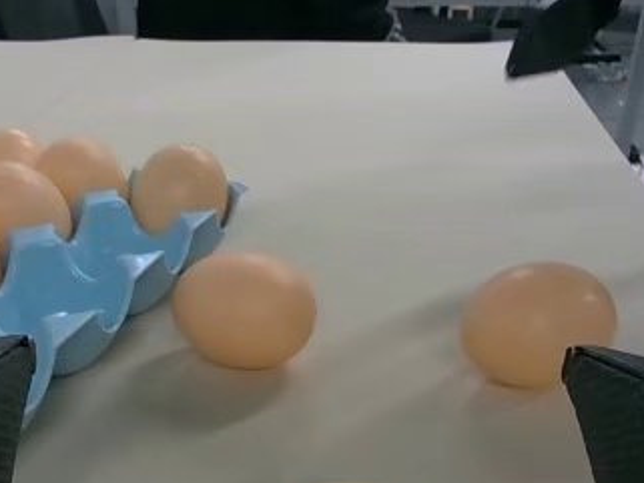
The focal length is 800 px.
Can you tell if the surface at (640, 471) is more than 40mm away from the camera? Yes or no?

yes

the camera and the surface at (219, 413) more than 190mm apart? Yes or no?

yes

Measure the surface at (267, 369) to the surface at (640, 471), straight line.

196mm

